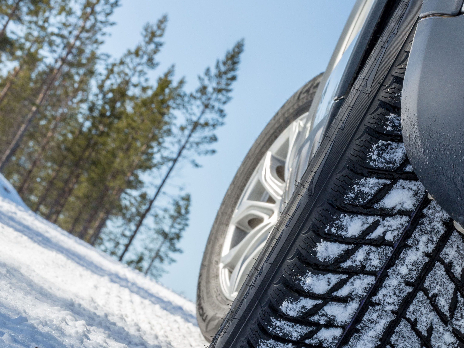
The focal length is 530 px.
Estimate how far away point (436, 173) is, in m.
0.627
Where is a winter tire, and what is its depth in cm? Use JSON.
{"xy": [237, 188], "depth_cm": 133.6}
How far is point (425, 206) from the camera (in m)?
0.678
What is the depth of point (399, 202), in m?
0.680
